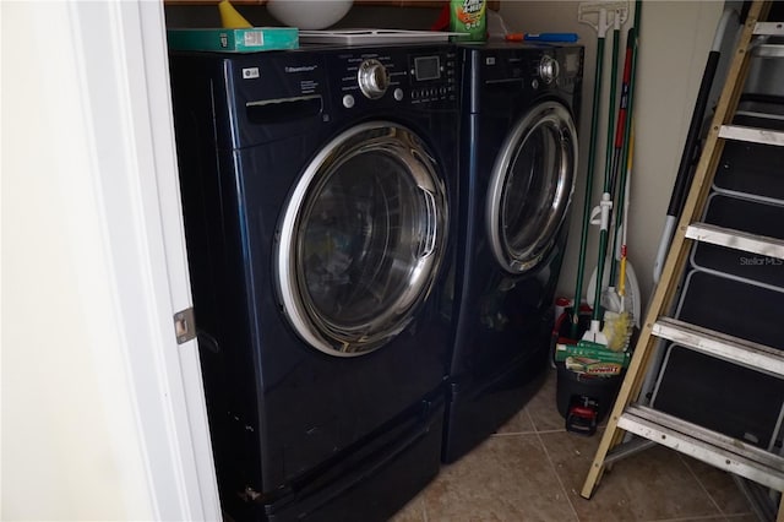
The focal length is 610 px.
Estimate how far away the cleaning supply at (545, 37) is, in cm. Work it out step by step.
Opposite edges: (504, 37), (578, 37)
True size: about 22.6 cm
Apparent size = 578 - 504 = 74 px
Depth = focal length * true size / apparent size = 610 * 22.6 / 74 = 186.3 cm
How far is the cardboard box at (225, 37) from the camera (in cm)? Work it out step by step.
Opposite edges: (167, 41), (299, 38)
True size: about 22.9 cm
Apparent size = sqrt((299 - 167)^2 + (41 - 38)^2) = 132 px
Depth = focal length * true size / apparent size = 610 * 22.9 / 132 = 105.8 cm
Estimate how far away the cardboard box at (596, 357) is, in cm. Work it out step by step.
Opposite edges: (554, 353), (627, 365)
True size: about 23.0 cm
Apparent size = sqrt((627 - 554)^2 + (365 - 353)^2) = 74 px
Depth = focal length * true size / apparent size = 610 * 23.0 / 74 = 189.6 cm
